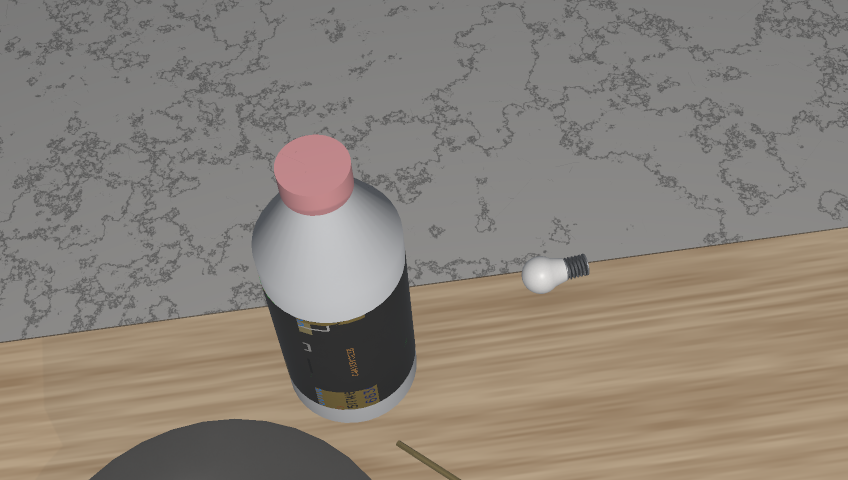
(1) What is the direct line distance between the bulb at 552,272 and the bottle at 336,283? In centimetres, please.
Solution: ~15.9cm.
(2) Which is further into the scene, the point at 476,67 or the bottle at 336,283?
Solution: The point at 476,67.
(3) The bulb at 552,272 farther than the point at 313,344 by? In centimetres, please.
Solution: ~8.7cm.
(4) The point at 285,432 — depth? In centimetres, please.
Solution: ~55.5cm.
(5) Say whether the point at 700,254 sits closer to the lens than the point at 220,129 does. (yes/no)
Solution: Yes.
